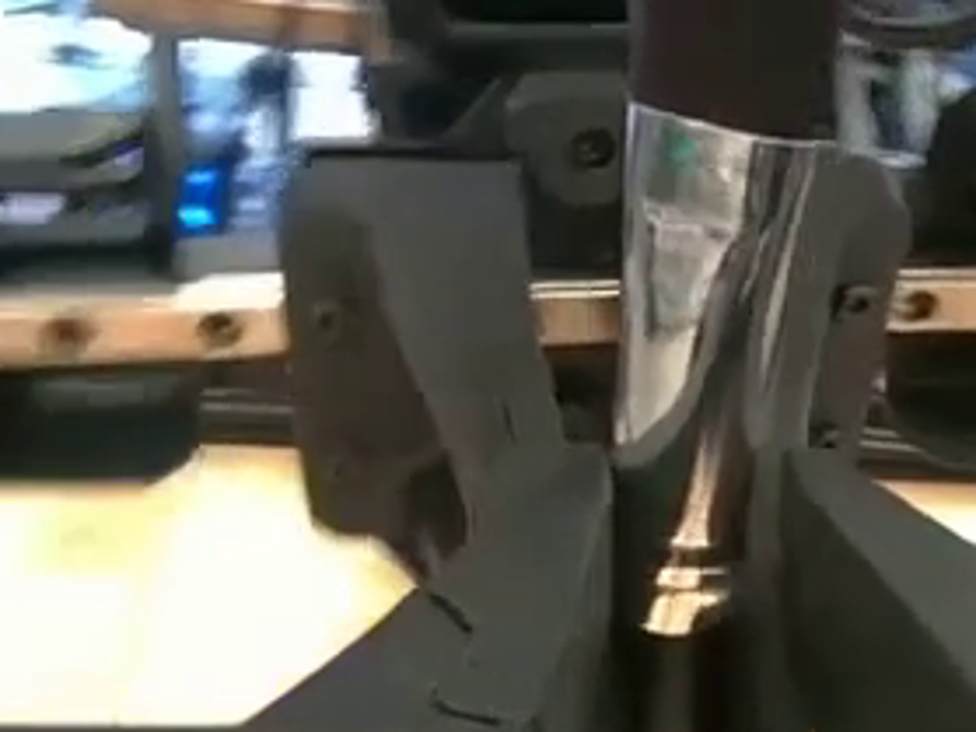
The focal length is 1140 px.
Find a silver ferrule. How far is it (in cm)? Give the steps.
Pixel: (718, 183)
Endpoints: (650, 556), (734, 130)
Size in the image = √((734 - 650)² + (556 - 130)²) = 434 px
Real size ≈ 3.7 cm
Depth = focal length × real size / size in the image = 1140 × 3.7 / 434 = 9.7 cm
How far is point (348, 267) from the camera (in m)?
0.140
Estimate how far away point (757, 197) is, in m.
0.095
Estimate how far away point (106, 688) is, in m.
0.391
